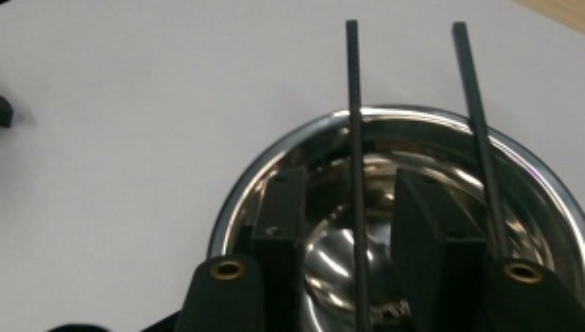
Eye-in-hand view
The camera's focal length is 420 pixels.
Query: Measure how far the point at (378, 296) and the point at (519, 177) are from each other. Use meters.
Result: 0.076 meters
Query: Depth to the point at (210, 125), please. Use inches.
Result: 10.5 inches
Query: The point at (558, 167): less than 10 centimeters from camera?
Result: no
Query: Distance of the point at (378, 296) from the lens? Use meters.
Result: 0.179 meters
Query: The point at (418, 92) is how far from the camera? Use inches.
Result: 10.3 inches
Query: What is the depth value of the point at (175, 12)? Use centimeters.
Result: 34.4 centimeters
